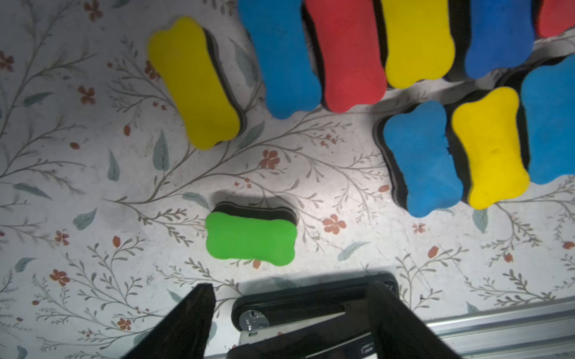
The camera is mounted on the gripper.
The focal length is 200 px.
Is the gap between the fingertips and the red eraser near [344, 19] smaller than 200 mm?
yes

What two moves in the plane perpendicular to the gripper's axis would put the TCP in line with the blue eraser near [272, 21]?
8 mm to the left; 111 mm up

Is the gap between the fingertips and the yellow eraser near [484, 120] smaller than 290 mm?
yes

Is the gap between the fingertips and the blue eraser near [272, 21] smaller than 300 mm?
yes

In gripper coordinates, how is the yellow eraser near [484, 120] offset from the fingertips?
118 mm to the right; 63 mm up; 61 mm forward

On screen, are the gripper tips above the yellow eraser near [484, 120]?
no

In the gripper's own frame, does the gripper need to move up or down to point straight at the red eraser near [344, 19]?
up

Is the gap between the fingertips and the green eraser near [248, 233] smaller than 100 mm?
yes

